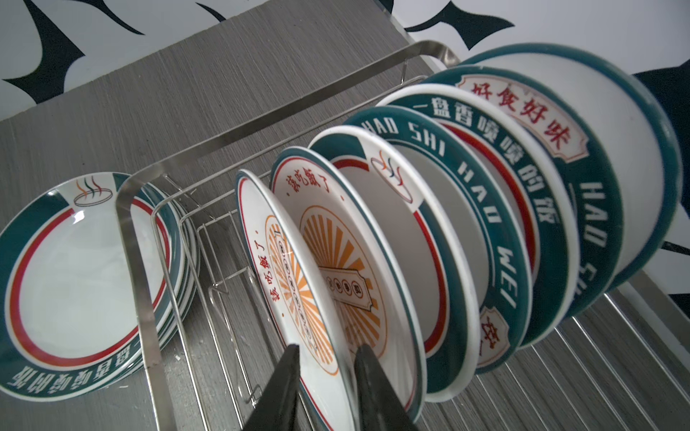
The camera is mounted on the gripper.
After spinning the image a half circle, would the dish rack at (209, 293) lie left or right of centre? right
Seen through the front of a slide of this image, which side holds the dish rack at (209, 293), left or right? left
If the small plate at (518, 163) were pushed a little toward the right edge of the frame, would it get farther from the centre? yes
